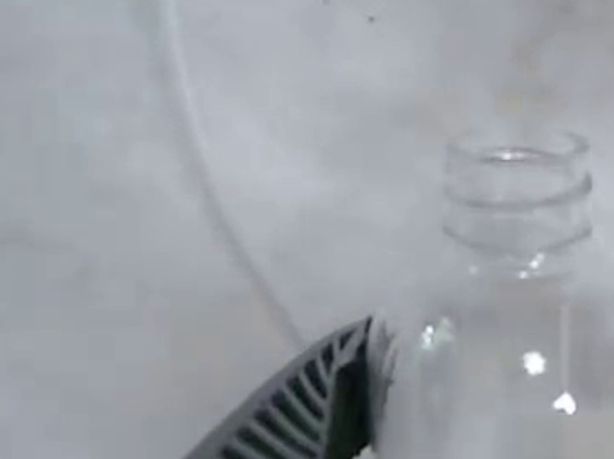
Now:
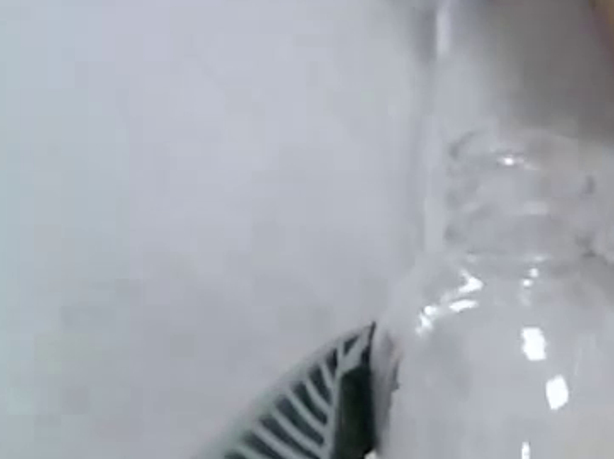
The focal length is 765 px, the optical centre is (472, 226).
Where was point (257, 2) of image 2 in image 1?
out of view
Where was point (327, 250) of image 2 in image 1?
[23, 142]
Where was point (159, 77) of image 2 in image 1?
out of view
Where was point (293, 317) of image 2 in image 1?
out of view
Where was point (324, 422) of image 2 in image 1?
on the gripper
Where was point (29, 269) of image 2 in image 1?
out of view
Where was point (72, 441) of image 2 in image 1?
out of view
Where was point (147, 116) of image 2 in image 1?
out of view
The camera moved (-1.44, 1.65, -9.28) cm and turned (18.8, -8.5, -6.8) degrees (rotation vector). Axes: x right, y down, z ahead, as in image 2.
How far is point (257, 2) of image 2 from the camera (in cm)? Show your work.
Same point in image 1: out of view, so can't triangulate
Depth by eye ≈ 25.0 cm
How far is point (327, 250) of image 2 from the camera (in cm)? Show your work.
Same point in image 1: (23, 142)
Lens distortion: small
Without the rotation = (23, 142) rotated by (-18.8, 8.5, 6.8) degrees = (160, 349)
Shift in x = 160 - 327 = -167 px
Pixels from centre = 160 - 472 = -312 px
Depth = (focal length · move right - pixels from centre · move ahead) / shift = (765 · (-1.44) - (-312) · (-9.28)) / (-167) = (-1101.6 - 2895.36) / (-167) = -3996.96 / (-167) = 23.9 cm
